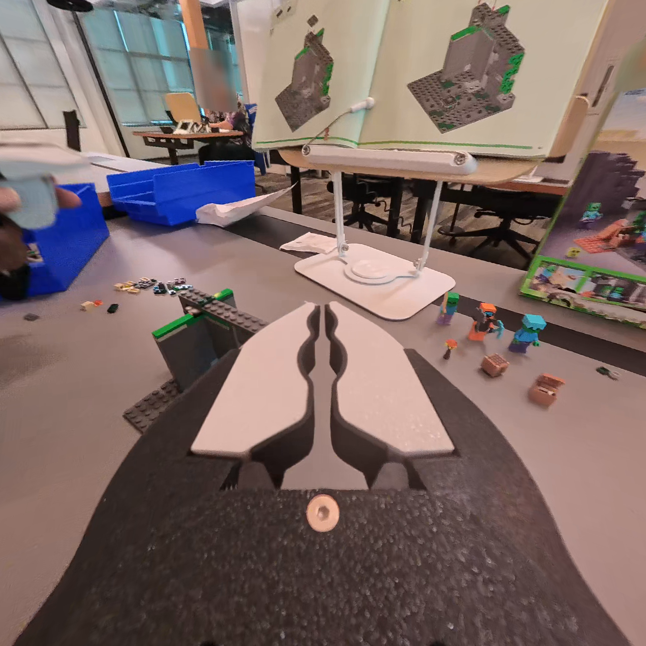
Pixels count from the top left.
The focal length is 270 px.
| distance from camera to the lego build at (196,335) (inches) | 9.3 |
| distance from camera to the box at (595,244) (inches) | 12.6 |
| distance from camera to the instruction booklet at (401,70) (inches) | 11.7 |
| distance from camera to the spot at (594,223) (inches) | 12.3 |
